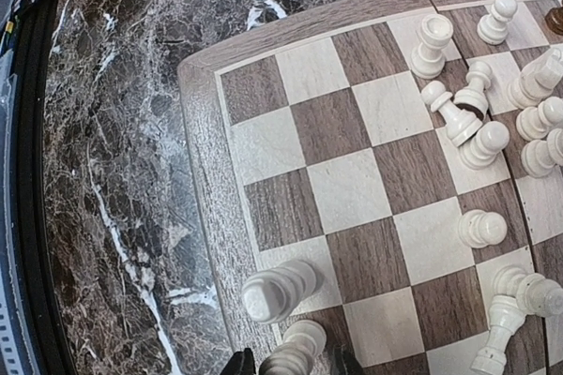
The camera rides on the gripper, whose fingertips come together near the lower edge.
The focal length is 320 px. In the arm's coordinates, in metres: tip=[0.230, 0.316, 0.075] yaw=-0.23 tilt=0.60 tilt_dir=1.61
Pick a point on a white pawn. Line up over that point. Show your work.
White pawn: pixel (284, 374)
Spot straight below the gripper: (292, 365)
Gap right in the image ≈ 0.000 m
Gap up in the image ≈ 0.001 m
Image right, in the arm's axes = (cos(yaw), sin(yaw)) = (cos(-0.23), sin(-0.23)) = (0.974, -0.228)
Image up, in the arm's axes = (-sin(yaw), cos(yaw)) = (0.228, 0.974)
Move = gap right × image right + gap up × image up = 0.000 × (0.974, -0.228) + 0.001 × (0.228, 0.974) = (0.000, 0.001) m
Goal = tip + move = (0.230, 0.316) + (0.000, 0.001) = (0.230, 0.317) m
Distance to move = √(0.000² + 0.001²) = 0.001 m
Lined up before moving (within 0.02 m)? 0.001 < 0.02, so yes
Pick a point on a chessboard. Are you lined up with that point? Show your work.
Chessboard: pixel (326, 166)
Spot straight below the gripper: (292, 365)
Gap right in the image ≈ 0.008 m
Gap up in the image ≈ 0.073 m
Image right, in the arm's axes = (cos(yaw), sin(yaw)) = (cos(-0.23), sin(-0.23)) = (0.974, -0.228)
Image up, in the arm's axes = (-sin(yaw), cos(yaw)) = (0.228, 0.974)
Move = gap right × image right + gap up × image up = 0.008 × (0.974, -0.228) + 0.073 × (0.228, 0.974) = (0.024, 0.069) m
Goal = tip + move = (0.230, 0.316) + (0.024, 0.069) = (0.254, 0.385) m
Distance to move = √(0.024² + 0.069²) = 0.073 m
Lined up (within 0.02 m)? 0.073 ≥ 0.02, so no
